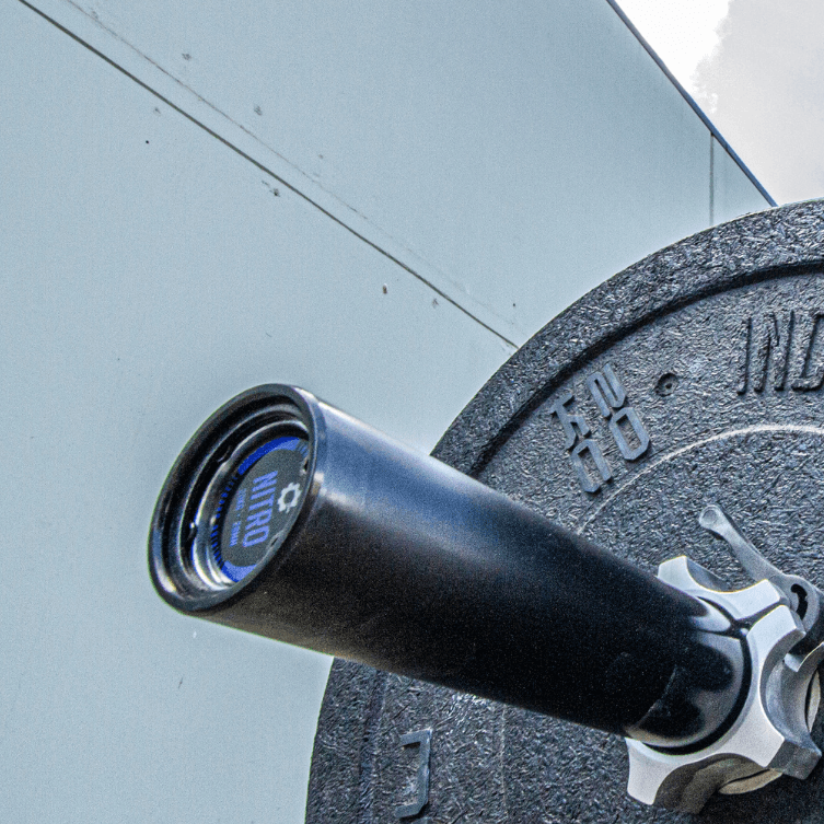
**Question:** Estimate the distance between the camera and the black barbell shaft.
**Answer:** I'd say 38.0 cm.

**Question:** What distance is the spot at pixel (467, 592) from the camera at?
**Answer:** 39.3 cm.

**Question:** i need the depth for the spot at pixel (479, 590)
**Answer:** About 39.4 cm from the camera.

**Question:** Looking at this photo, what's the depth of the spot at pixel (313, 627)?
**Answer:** Roughly 37.7 cm from the viewpoint.

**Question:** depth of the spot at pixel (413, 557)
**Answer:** 37.9 cm from the camera.

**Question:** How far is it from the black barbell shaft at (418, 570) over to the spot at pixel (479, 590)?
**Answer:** About 2.0 cm.

